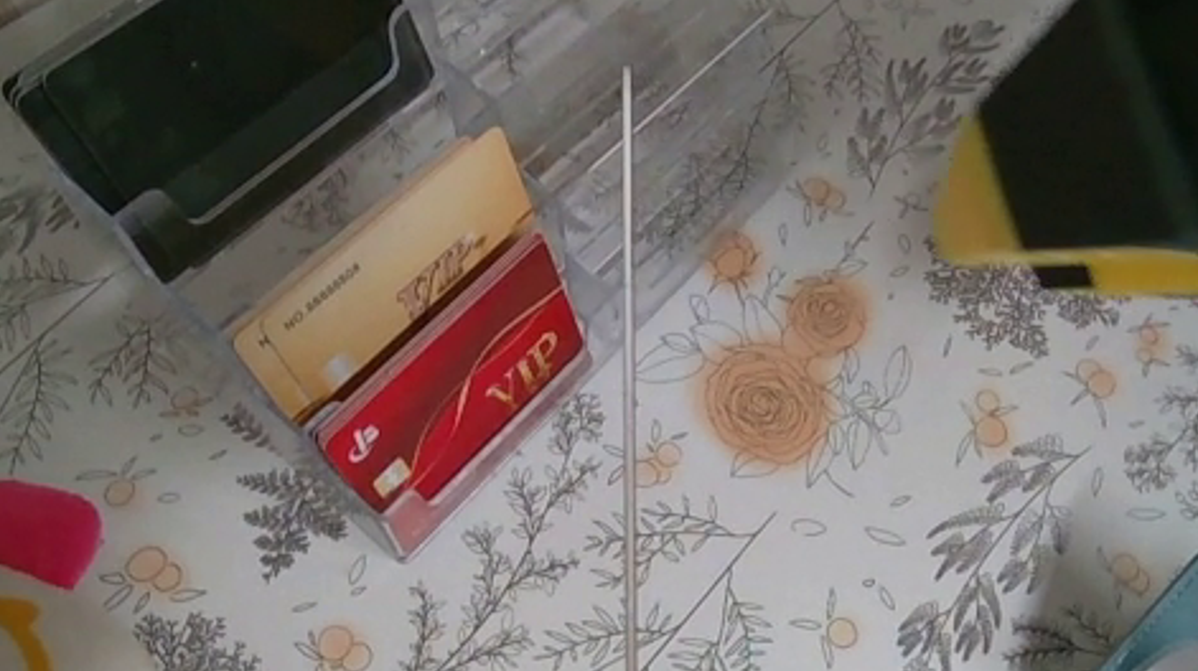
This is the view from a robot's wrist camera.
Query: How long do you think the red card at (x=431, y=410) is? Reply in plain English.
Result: It's 0.084 m long.
